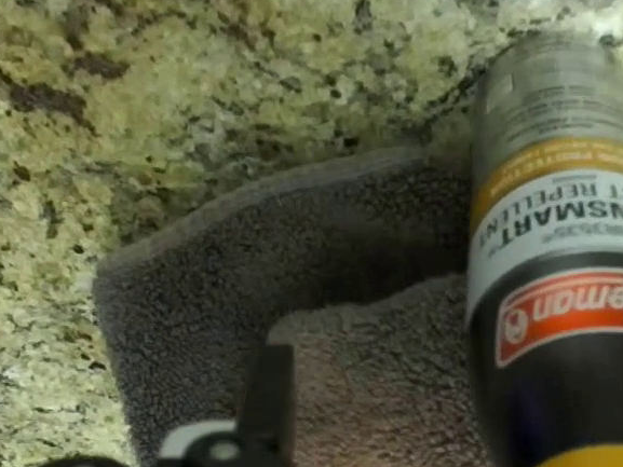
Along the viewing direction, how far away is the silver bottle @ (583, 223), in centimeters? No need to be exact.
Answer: 16
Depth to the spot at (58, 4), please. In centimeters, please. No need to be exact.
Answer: 28
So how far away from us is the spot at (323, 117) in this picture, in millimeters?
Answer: 287
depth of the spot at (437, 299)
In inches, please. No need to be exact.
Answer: 9
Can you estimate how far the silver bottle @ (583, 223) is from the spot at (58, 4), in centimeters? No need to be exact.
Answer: 20
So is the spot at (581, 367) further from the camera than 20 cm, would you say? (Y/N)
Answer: N
